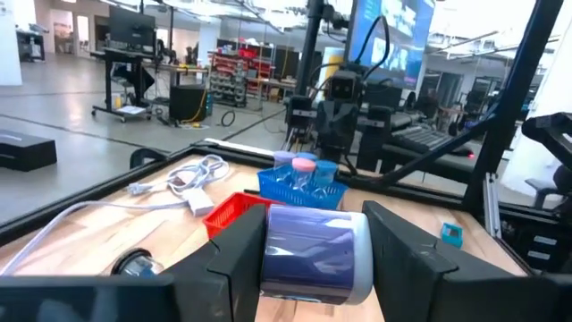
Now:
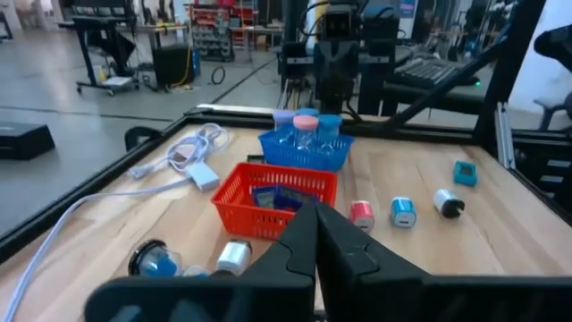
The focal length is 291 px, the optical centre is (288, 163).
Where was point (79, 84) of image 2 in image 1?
[94, 108]
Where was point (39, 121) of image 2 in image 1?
[48, 136]
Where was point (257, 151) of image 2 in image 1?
[254, 187]
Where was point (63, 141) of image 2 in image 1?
[65, 158]
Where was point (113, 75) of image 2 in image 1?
[128, 104]
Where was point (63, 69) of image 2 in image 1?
[84, 92]
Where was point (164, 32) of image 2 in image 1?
[185, 73]
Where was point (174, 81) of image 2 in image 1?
[185, 118]
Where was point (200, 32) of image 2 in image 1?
[218, 77]
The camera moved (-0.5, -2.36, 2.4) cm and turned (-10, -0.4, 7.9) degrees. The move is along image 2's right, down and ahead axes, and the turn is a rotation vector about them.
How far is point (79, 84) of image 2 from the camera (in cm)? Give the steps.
In image 1: (94, 108)
Lens distortion: small
With the camera's turn undone = (94, 108) rotated by (10, 0.4, -7.9) degrees = (79, 82)
Shift in y = 82 − 84 = -2 px, too small to triangulate
Depth by eye ≈ 415.0 cm
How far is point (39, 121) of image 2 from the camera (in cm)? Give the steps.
In image 1: (48, 136)
Lens distortion: small
With the camera's turn undone = (48, 136) rotated by (10, 0.4, -7.9) degrees = (41, 118)
Shift in y = 118 − 121 = -3 px, too small to triangulate
Depth by eye ≈ 314.0 cm
